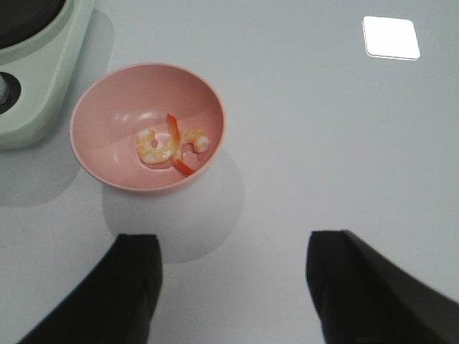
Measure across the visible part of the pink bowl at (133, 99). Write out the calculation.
Physical span: about 13.1 cm
Opposite edges: (72, 117), (222, 137)
Span in the image = sqrt((222 - 72)^2 + (137 - 117)^2) = 151 px
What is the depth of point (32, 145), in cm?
36.0
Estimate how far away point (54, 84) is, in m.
0.325
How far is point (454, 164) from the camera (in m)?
0.380
